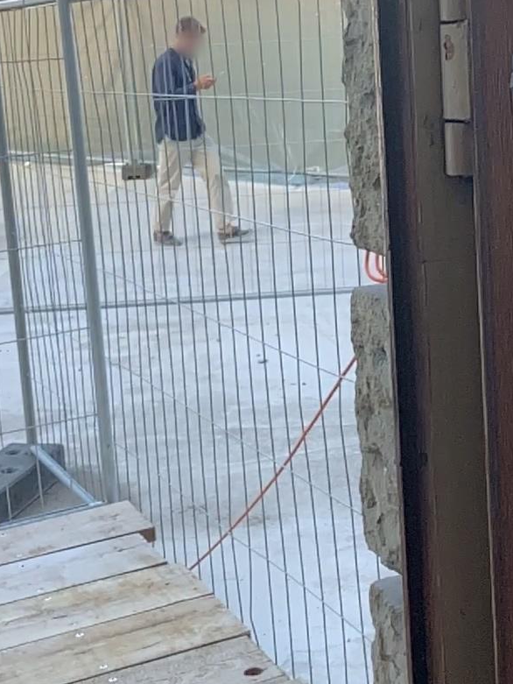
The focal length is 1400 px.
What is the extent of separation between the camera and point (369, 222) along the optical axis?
140 centimetres

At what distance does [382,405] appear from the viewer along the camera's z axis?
4.76ft

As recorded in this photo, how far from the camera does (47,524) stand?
15.0 ft

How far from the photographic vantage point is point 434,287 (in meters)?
1.35

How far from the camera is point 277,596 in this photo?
451 centimetres
